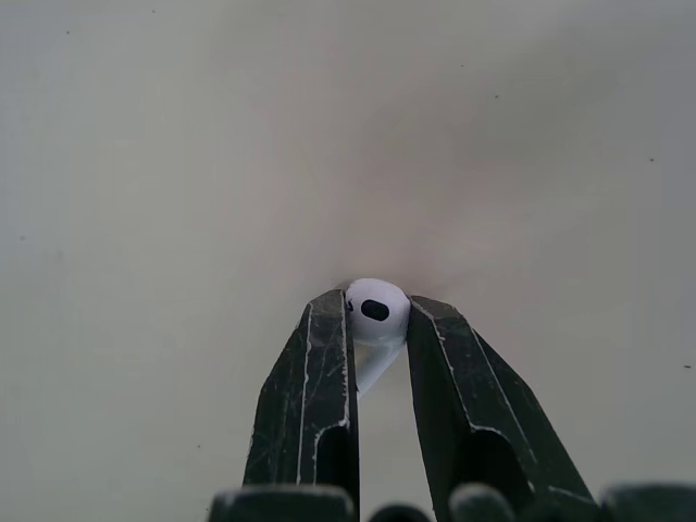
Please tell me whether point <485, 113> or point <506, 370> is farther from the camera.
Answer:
Point <485, 113>.
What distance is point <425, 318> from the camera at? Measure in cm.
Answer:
Roughly 8.7 cm.
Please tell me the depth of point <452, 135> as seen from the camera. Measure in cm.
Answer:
Roughly 9.6 cm.
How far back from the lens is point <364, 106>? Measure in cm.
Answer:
Roughly 9.6 cm.
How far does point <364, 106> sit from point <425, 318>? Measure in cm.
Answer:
Roughly 4.9 cm.
